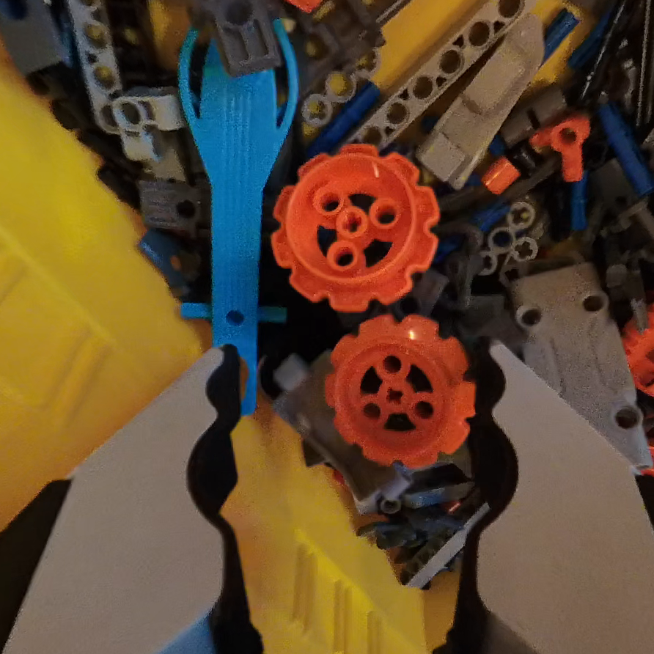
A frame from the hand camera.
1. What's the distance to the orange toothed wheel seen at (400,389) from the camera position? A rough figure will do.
Approx. 13 centimeters
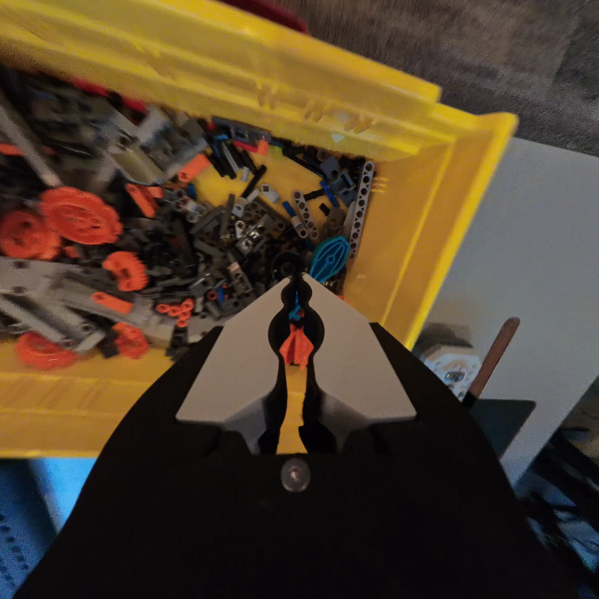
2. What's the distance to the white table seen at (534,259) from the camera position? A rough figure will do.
Approx. 24 centimeters
